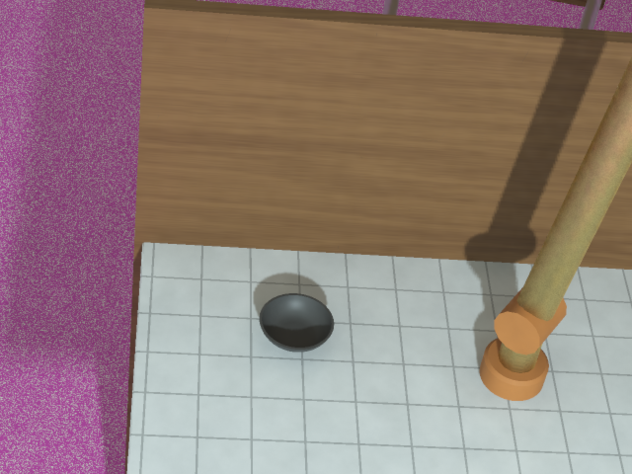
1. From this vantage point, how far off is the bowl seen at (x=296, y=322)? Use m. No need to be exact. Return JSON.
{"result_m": 1.7}
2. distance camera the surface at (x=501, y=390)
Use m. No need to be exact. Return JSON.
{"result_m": 1.7}
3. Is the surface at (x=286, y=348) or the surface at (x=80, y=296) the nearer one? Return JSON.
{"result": "surface at (x=286, y=348)"}
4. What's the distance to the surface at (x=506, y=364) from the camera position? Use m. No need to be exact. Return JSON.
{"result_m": 1.7}
